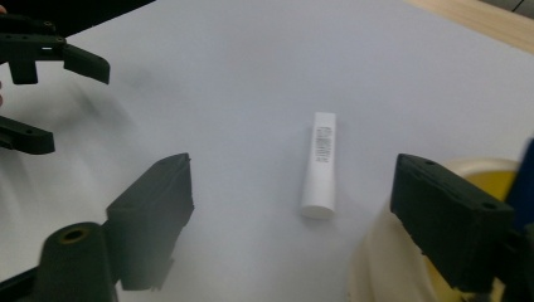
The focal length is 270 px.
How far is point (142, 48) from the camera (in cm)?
34.4
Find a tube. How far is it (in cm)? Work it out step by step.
Position in the image: (320, 164)
Endpoints: (307, 164), (333, 166)
Size in the image = sqrt((333 - 307)^2 + (166 - 164)^2) = 26 px
Real size: about 2.0 cm
Distance from the camera = focal length * real size / size in the image = 270 * 2.0 / 26 = 20.8 cm
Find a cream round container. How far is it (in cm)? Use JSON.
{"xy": [389, 264], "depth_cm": 9.9}
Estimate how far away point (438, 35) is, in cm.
30.5
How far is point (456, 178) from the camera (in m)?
0.076
